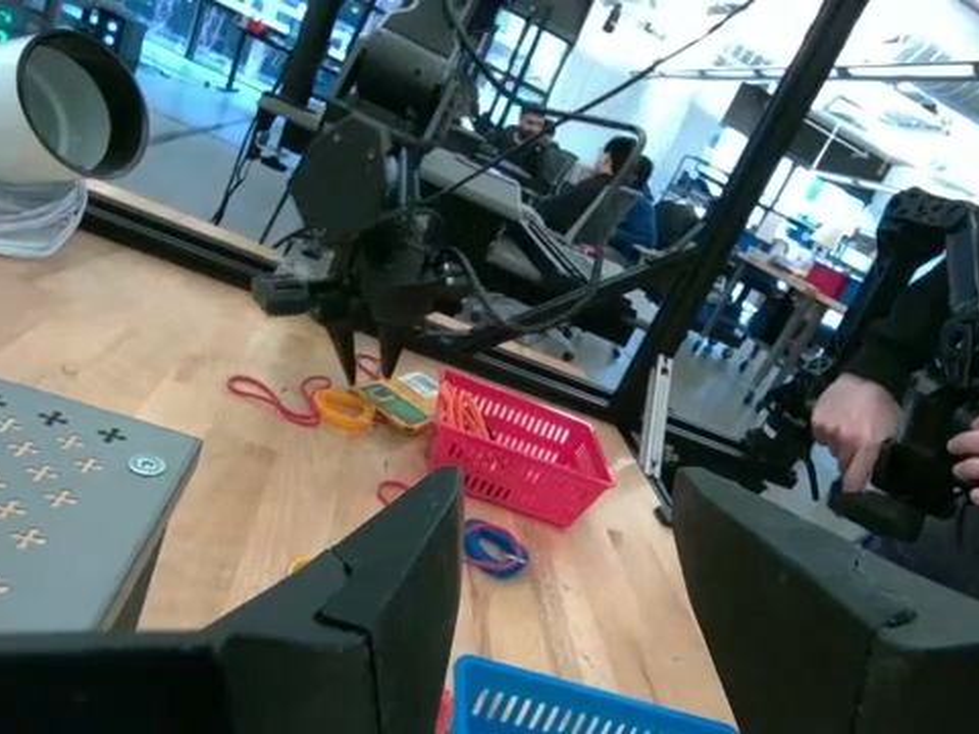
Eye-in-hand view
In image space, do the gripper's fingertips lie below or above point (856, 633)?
Above
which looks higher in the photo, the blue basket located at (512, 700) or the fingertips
The fingertips
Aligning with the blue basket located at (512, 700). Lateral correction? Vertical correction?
0.010 m left / 0.186 m down
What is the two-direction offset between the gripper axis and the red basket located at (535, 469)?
0.007 m right / 0.188 m down
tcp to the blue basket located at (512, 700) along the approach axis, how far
0.134 m
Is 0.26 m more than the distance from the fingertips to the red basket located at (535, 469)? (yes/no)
No
